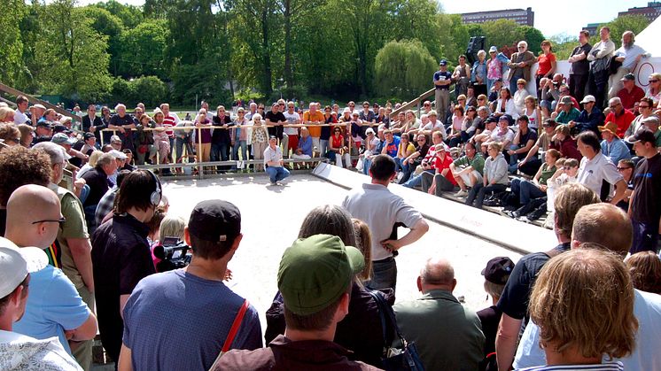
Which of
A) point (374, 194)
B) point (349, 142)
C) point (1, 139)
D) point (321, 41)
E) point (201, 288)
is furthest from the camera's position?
point (321, 41)

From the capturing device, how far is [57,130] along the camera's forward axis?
9.98 m

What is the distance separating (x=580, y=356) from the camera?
5.56ft

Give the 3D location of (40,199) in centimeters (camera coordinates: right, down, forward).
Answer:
(-140, 7, 275)

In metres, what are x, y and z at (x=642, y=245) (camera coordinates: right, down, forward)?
(3.46, 0.67, 6.31)

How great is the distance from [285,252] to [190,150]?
563 inches

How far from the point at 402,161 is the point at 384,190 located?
8.58m

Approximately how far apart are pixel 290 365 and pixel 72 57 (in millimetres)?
53355

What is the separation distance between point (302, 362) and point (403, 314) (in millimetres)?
1437

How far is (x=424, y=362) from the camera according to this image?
9.82 ft

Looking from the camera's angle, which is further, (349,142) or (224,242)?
(349,142)

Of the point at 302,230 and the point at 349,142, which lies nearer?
the point at 302,230

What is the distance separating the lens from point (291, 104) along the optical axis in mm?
16312

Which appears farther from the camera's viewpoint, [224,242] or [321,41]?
[321,41]

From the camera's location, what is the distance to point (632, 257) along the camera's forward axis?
3.06 m

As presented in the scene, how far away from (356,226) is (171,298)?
1.25m

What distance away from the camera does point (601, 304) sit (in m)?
1.68

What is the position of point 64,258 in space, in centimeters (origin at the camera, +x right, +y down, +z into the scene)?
(-175, 48, 375)

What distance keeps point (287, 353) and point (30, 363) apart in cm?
72

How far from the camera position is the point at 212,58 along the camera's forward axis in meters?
53.0

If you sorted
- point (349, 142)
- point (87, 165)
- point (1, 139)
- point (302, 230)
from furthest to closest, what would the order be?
point (349, 142)
point (87, 165)
point (1, 139)
point (302, 230)

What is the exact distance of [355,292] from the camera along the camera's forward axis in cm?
237

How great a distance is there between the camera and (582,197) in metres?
2.96
